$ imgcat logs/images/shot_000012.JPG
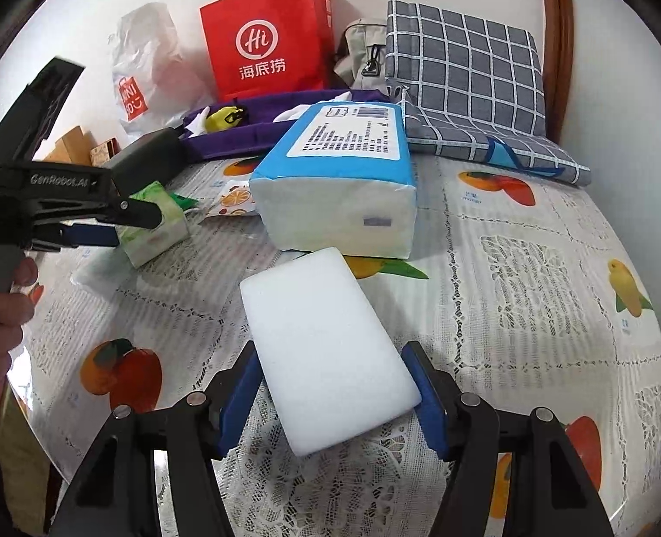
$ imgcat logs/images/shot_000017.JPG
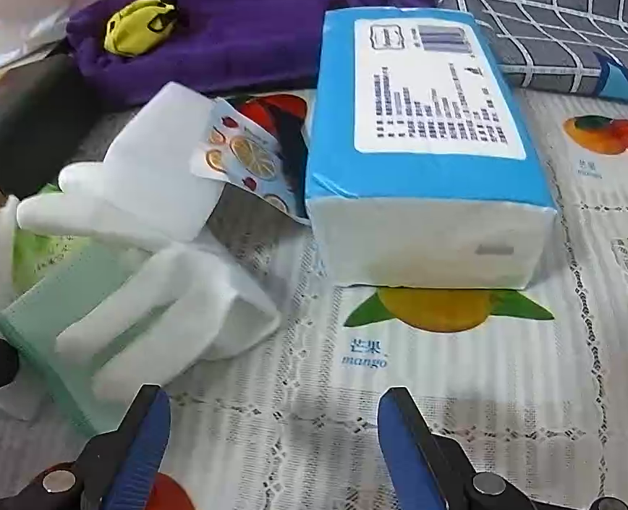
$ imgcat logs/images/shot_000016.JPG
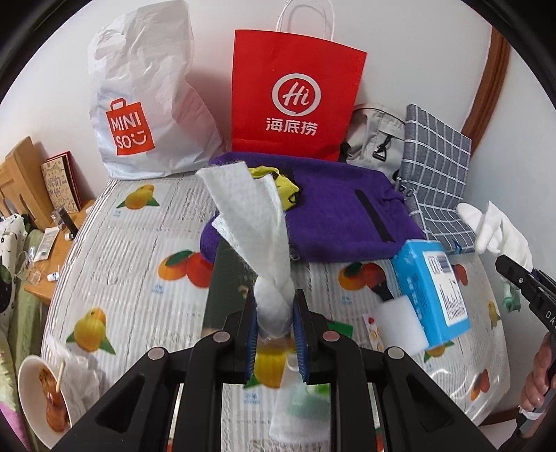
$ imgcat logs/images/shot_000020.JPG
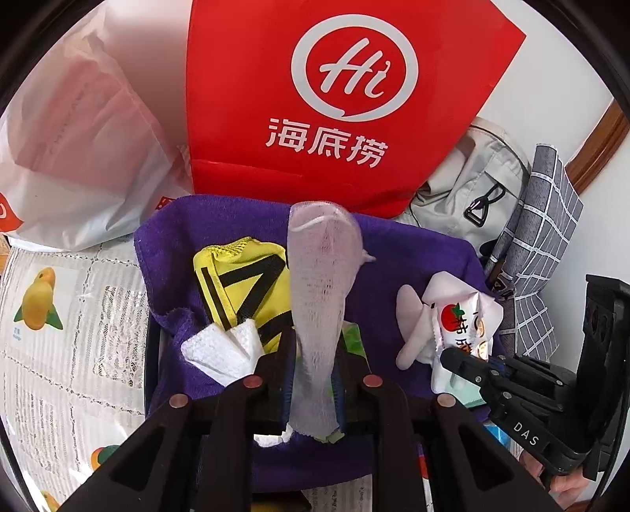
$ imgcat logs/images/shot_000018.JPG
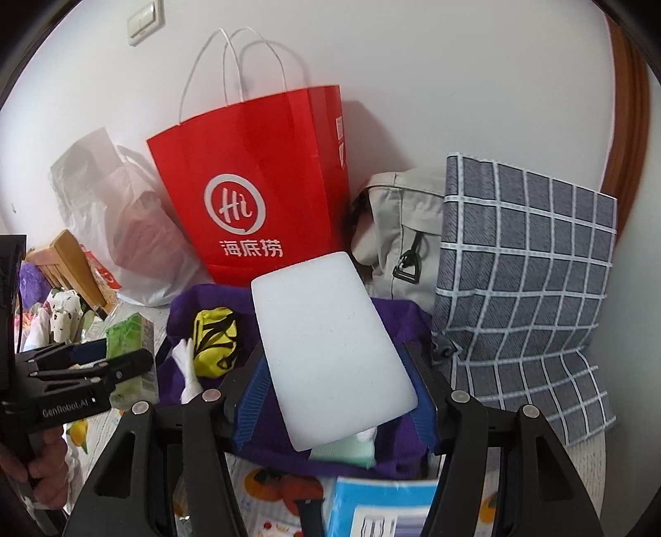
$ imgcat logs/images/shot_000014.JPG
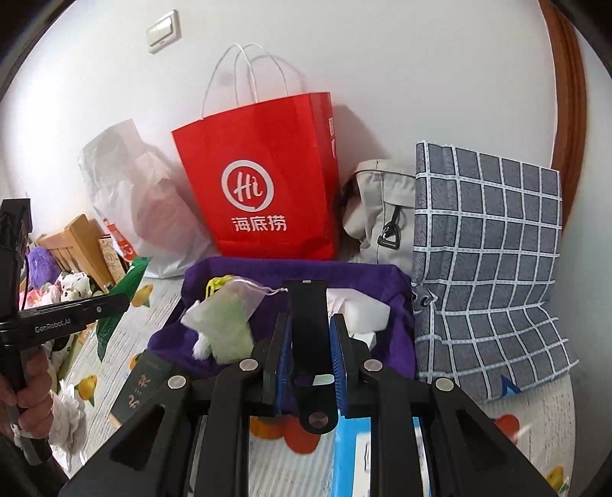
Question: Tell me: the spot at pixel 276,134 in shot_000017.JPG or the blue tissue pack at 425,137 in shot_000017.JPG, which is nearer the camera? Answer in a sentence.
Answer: It looks like the blue tissue pack at 425,137 in shot_000017.JPG is nearer.

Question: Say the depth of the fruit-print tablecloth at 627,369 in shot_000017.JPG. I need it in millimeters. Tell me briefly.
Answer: Approximately 148mm.

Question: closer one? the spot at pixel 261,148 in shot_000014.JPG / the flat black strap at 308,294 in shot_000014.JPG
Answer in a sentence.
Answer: That's the flat black strap at 308,294 in shot_000014.JPG.

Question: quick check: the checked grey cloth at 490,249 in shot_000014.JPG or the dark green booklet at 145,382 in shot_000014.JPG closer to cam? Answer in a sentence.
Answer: That's the dark green booklet.

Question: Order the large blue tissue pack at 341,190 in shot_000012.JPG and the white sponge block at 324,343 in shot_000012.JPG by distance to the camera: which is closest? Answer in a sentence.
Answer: Pretty sure it's the white sponge block.

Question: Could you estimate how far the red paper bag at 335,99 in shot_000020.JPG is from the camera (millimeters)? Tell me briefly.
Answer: Maybe 134mm.

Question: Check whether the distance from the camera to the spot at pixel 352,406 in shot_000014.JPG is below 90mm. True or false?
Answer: True

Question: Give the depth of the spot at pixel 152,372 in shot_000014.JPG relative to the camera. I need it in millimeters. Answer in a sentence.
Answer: The camera is 210mm from the spot at pixel 152,372 in shot_000014.JPG.

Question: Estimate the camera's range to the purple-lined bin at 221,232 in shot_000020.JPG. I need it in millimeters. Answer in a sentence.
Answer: The depth is 184mm.

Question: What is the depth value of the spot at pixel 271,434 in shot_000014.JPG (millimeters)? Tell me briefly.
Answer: Approximately 207mm.

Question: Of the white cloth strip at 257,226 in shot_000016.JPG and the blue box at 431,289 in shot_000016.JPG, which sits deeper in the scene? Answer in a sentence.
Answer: It would be the blue box.

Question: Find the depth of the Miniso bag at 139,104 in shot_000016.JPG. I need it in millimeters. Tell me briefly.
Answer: Roughly 212mm.

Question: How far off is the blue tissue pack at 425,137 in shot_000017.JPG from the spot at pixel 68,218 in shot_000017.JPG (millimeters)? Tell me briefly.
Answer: roughly 138mm

